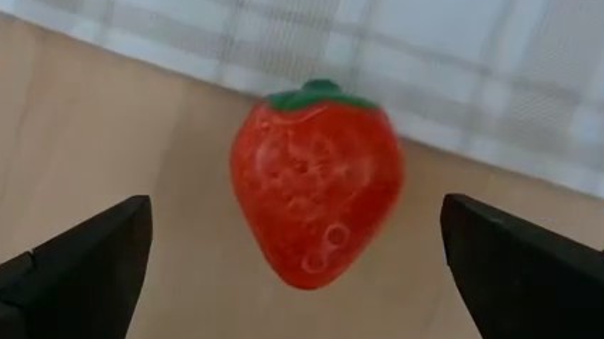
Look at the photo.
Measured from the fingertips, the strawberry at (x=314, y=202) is 0.015m away.
